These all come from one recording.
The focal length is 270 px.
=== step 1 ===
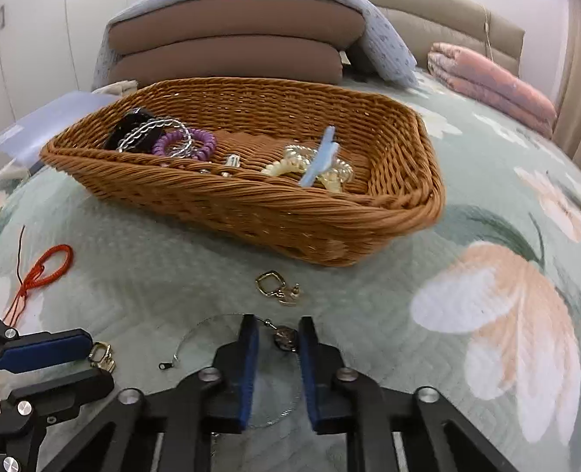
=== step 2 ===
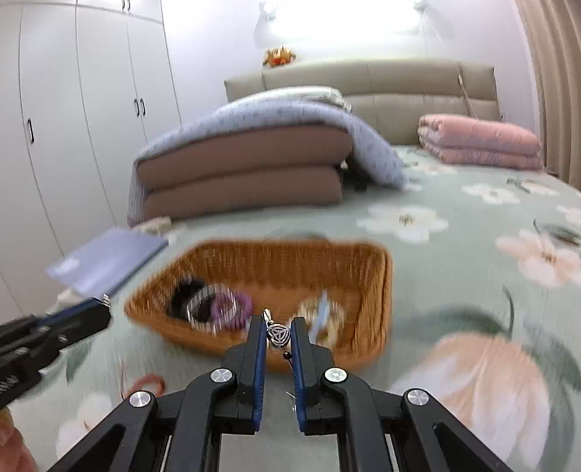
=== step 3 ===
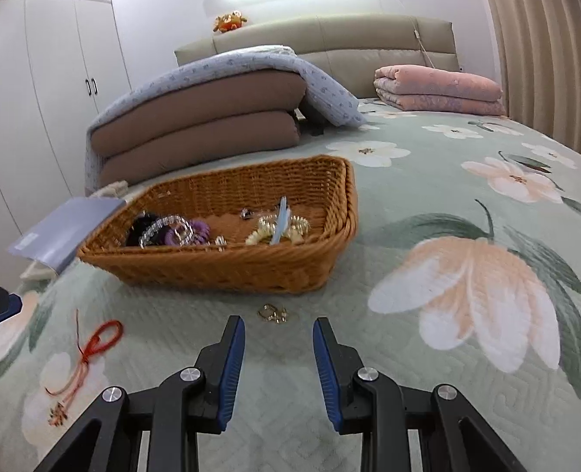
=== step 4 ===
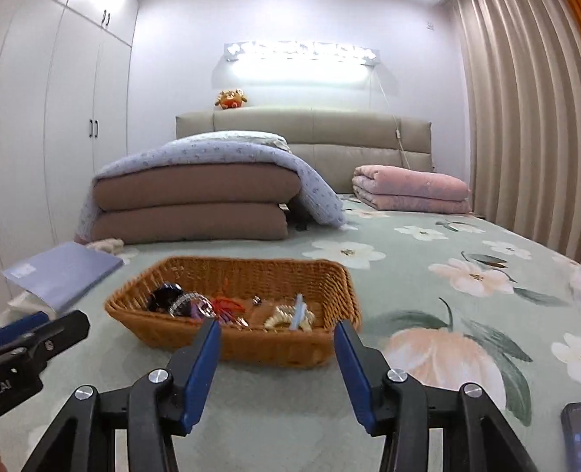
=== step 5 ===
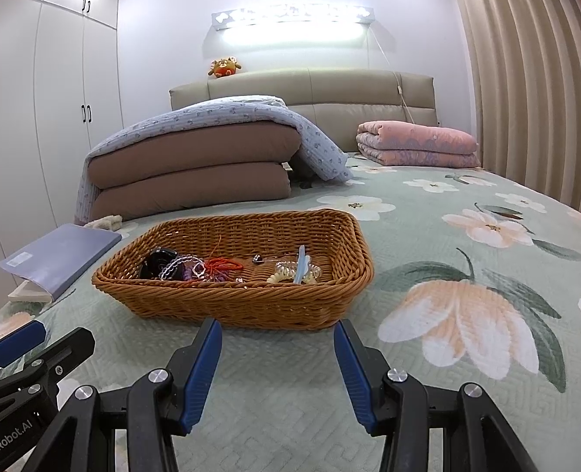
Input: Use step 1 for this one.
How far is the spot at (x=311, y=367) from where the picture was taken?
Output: 8.2 centimetres
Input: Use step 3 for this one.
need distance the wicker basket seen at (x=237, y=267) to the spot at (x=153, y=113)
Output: 62.3 centimetres
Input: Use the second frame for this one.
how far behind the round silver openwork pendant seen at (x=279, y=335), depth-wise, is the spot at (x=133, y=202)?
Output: 65.7 centimetres
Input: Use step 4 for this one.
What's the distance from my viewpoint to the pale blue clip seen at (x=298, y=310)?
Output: 29.1 centimetres
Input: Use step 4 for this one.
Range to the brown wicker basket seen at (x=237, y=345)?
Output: 24.0 centimetres
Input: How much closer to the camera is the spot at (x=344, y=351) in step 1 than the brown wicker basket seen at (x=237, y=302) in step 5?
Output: 9.5 centimetres
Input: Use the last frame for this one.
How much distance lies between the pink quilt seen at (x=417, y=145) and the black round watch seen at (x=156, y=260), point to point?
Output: 125.9 centimetres
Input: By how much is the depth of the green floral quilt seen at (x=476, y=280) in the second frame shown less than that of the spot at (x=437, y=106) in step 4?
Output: 152.4 centimetres
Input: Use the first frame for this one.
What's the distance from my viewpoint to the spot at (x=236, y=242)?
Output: 16.0 centimetres
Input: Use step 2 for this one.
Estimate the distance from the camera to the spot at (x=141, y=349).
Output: 28.1 centimetres
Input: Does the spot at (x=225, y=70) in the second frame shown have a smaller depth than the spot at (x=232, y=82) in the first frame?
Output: No
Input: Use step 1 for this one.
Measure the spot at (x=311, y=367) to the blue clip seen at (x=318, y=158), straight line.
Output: 11.6 centimetres
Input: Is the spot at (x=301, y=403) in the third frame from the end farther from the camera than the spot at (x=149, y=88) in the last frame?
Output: No
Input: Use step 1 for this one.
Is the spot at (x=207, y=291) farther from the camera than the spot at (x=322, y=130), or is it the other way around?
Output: The spot at (x=322, y=130)
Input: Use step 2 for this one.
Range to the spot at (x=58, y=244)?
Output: 92.3 centimetres
